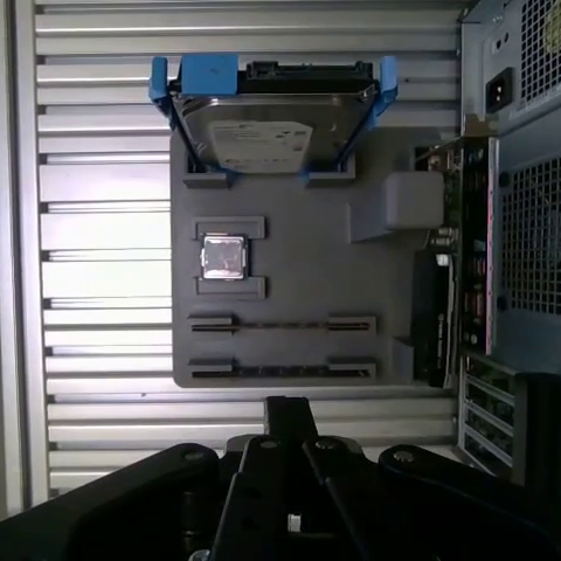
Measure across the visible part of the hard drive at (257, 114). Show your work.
True span ≈ 11.2 cm
Edges: (163, 112), (378, 117)
Span in pixels = √((378 - 163)² + (117 - 112)²) = 215 px
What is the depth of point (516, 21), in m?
0.31
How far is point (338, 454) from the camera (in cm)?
11.0
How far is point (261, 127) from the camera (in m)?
0.26
